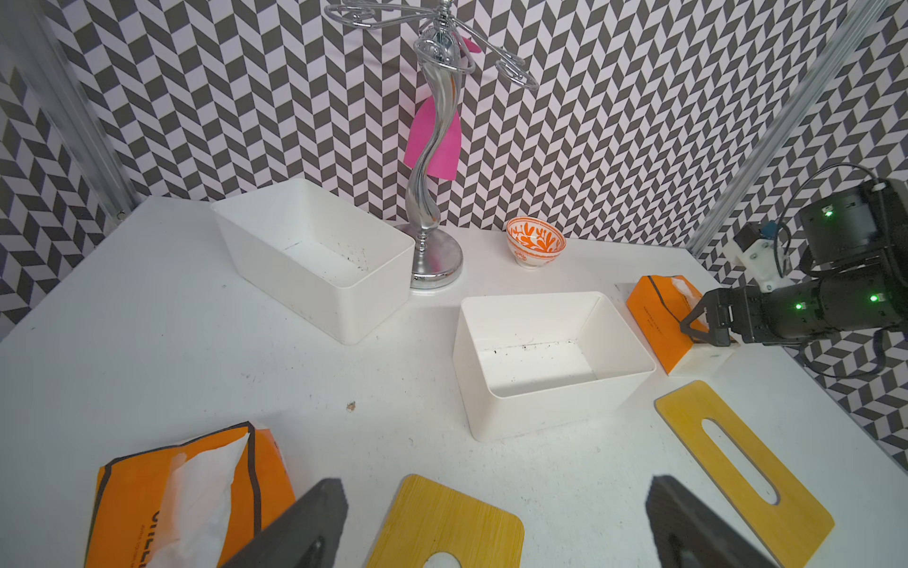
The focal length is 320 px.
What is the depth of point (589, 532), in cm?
32.1
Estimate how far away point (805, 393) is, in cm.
54.6
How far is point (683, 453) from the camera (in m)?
0.408
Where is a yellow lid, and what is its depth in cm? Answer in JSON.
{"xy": [445, 526], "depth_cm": 29.6}
